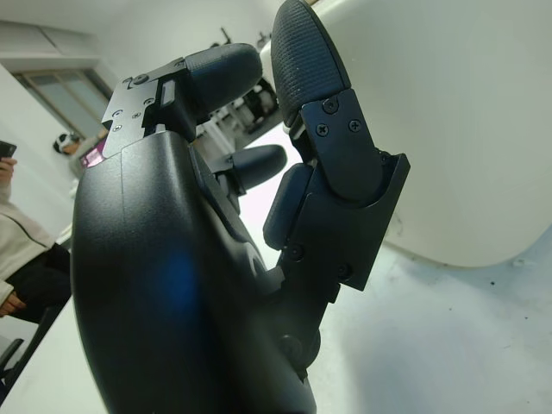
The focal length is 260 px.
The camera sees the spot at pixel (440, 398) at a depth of 81mm.
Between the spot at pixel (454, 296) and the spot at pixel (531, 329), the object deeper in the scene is the spot at pixel (454, 296).
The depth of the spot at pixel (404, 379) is 91mm.
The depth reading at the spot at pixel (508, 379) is 74mm.
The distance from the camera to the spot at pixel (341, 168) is 68mm.
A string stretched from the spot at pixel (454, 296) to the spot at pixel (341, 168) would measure 81mm.
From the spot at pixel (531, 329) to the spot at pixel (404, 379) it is 45mm.
